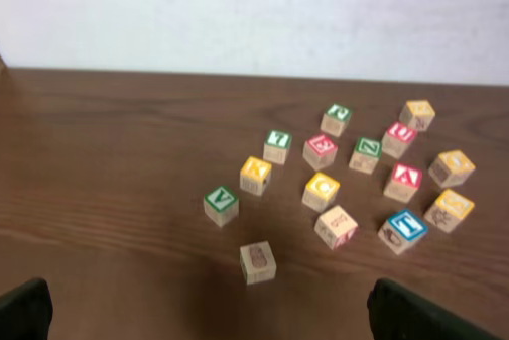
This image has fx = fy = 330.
Q: For moving the plain-topped cube seen at (257, 257) to the yellow-topped cube seen at (257, 167), state the direction in the image: up or down.
(A) up
(B) down
A: (A)
Q: To narrow the gripper's gap from the yellow-topped cube seen at (257, 167), is a move to the left or to the right needed?
(A) left
(B) right
A: (B)
Q: Would you say the plain-topped cube seen at (257, 257) is to the right of my fingertips?
(A) No
(B) Yes
A: (B)
Q: Does a forward translation of 5.7 inches carry the gripper's fingertips past the point level with the plain-topped cube seen at (257, 257)?
(A) No
(B) Yes
A: (A)
